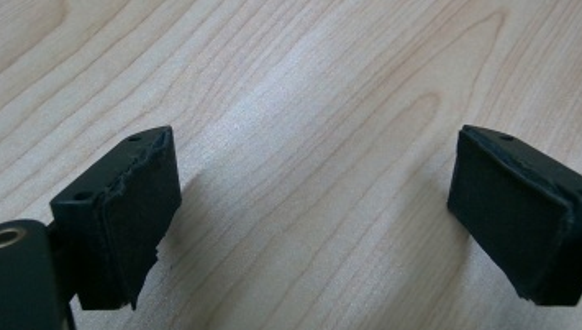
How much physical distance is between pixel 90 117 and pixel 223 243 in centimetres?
6.0

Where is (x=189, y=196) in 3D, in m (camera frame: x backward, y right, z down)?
(-0.103, -0.029, 0.009)

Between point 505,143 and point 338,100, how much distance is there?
0.169 feet

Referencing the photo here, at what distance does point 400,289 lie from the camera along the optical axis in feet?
0.305

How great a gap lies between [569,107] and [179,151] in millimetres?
126

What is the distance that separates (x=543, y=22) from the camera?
129 mm

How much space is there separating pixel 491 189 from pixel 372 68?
6.1 cm

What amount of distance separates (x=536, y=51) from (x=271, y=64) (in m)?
0.094

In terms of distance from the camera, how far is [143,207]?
0.252 feet

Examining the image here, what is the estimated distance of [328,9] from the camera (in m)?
0.130

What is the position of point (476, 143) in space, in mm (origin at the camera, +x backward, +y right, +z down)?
(-80, 42, -5)

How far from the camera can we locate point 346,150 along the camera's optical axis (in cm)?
10.8

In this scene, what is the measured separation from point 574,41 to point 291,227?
122mm

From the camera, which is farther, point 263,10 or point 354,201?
point 263,10

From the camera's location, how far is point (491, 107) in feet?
0.375

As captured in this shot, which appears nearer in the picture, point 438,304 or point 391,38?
point 438,304

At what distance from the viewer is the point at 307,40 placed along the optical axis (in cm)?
12.5

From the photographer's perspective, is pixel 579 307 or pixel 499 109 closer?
pixel 579 307

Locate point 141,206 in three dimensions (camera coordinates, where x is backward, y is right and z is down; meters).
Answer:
(-0.076, -0.032, 0.009)

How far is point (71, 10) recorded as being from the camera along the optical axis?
12.9 centimetres

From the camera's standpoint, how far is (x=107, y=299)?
0.223 feet
